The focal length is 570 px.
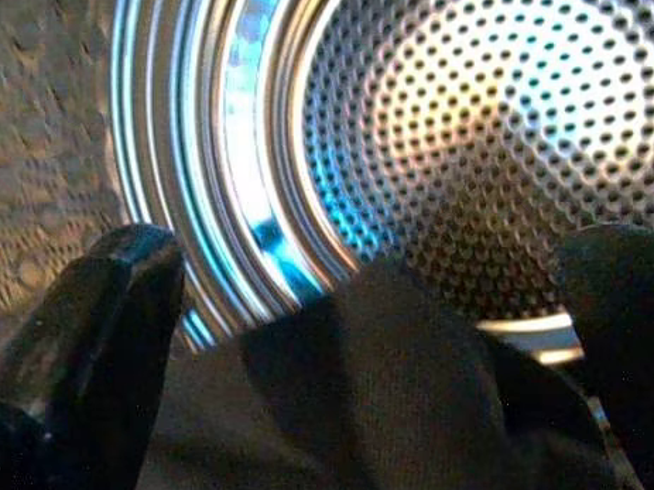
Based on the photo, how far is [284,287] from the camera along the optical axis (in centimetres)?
50.7

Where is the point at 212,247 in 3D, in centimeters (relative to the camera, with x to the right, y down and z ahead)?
(-10.1, 0.3, 49.8)

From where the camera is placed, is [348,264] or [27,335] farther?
[348,264]

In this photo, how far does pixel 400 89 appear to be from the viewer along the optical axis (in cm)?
47.5

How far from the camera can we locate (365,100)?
487 millimetres

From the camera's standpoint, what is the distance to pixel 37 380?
0.186 ft

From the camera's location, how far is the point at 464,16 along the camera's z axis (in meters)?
0.442

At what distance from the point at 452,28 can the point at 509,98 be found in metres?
0.069

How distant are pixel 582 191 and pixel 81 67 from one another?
38.6cm

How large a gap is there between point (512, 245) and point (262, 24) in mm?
268

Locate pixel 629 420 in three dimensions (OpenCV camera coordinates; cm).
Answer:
(4.3, 2.5, 8.4)

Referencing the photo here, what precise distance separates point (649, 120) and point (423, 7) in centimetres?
18.4

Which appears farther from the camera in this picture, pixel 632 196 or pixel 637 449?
pixel 632 196

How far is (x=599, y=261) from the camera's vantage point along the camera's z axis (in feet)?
0.295

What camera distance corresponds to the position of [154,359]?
0.261ft

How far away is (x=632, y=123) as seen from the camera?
1.388 ft

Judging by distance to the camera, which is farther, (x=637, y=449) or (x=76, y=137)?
(x=76, y=137)

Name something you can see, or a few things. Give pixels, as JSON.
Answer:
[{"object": "black garment", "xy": [407, 397]}]
